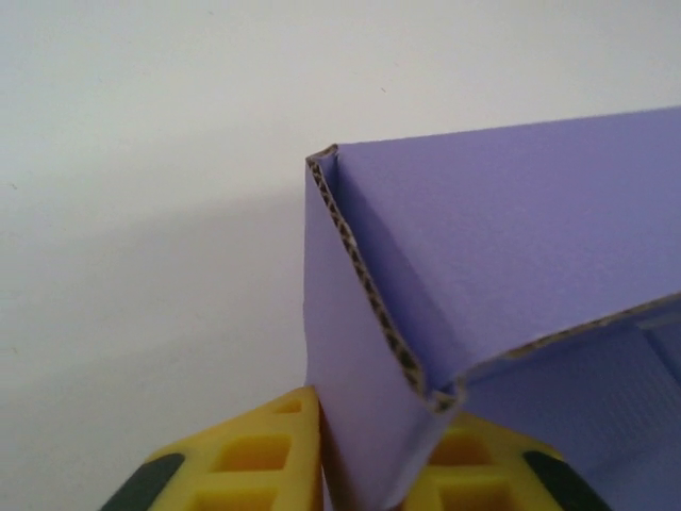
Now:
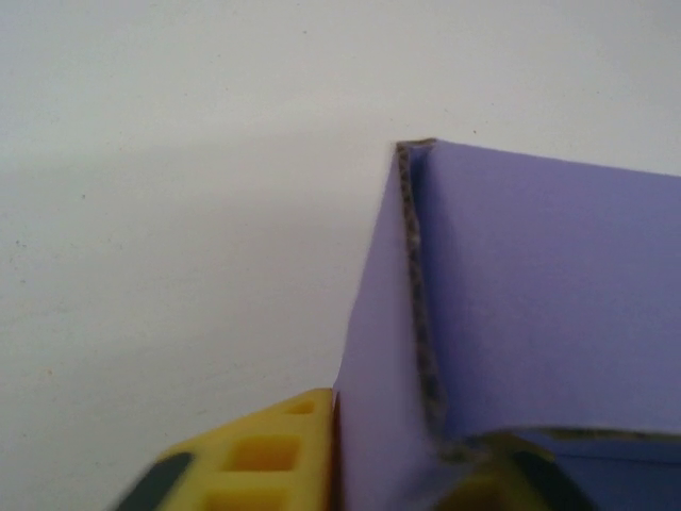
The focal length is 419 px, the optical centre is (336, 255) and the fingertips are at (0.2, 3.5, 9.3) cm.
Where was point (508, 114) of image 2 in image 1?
[410, 71]
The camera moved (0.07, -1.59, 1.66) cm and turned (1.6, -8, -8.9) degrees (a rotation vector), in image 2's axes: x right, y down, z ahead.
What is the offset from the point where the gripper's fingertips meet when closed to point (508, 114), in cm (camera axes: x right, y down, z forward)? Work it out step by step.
Same point in image 1: (410, 71)
Lens distortion: small
Without the rotation = (410, 71) rotated by (-1.6, 8, 8.9) degrees = (499, 96)
Parallax in y = 96 - 114 = -18 px
Pixels from centre = 96 - 255 = -159 px
Depth = (focal length · move down - pixels from centre · move ahead) / parallax = (419 · (-1.59) - (-159) · 1.66) / (-18) = (-666.21 - (-263.94)) / (-18) = -402.27 / (-18) = 22.3 cm
Right of the camera = (x - centre x) · depth / focal length = (508 - 336) · 22.3 / 419 = 9.2 cm
Down from the camera = (y - centre y) · depth / focal length = (114 - 255) · 22.3 / 419 = -7.5 cm
Offset = (right, down, depth) - fingertips = (9.2, -7.5, 22.3) - (0.2, 3.5, 9.3) = (9.0, -11.0, 13.0) cm
Would closing now pinch that exact spot? no
